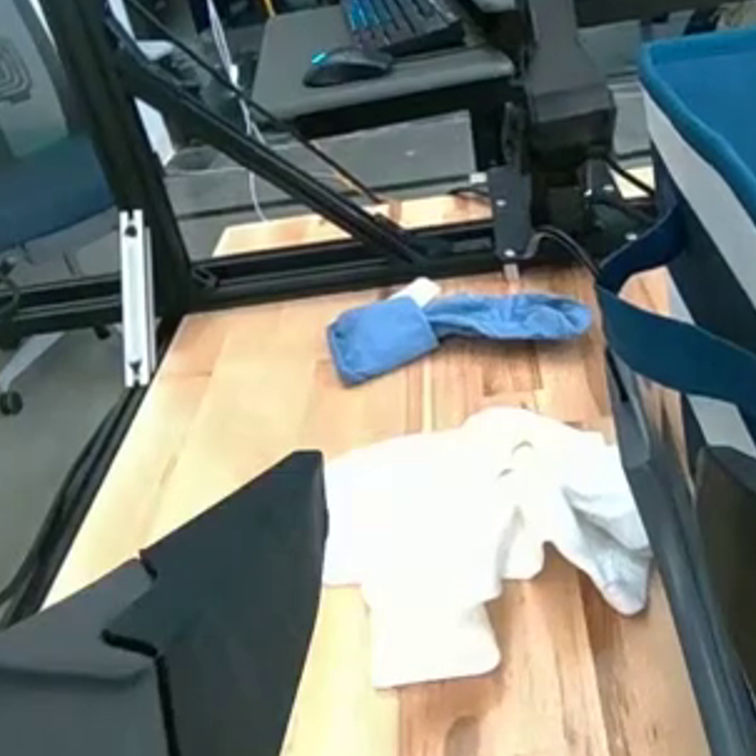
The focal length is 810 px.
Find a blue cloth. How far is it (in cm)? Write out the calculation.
Location: (385, 330)
Opposite edges: (329, 351), (568, 299)
Span in pixels = sqrt((568 - 329)^2 + (351 - 299)^2) = 245 px
Actual span ≈ 20.2 cm
Distance = focal length * actual span / span in pixels = 810 * 20.2 / 245 = 66.8 cm
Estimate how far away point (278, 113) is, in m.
1.167
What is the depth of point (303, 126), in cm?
117.8
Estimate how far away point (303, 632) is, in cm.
9.2
